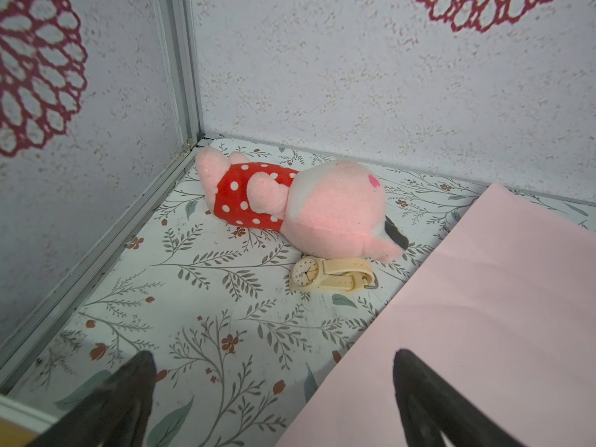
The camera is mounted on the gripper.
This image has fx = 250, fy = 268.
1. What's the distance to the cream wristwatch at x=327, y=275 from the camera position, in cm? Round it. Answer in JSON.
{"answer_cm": 22}
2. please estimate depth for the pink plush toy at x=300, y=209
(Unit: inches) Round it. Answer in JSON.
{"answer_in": 8}
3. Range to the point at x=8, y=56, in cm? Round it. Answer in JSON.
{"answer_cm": 18}
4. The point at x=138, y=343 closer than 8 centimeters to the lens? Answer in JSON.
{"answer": false}
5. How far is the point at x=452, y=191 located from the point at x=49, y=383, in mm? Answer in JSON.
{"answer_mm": 481}
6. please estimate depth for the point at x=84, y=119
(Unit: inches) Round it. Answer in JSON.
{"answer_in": 10}
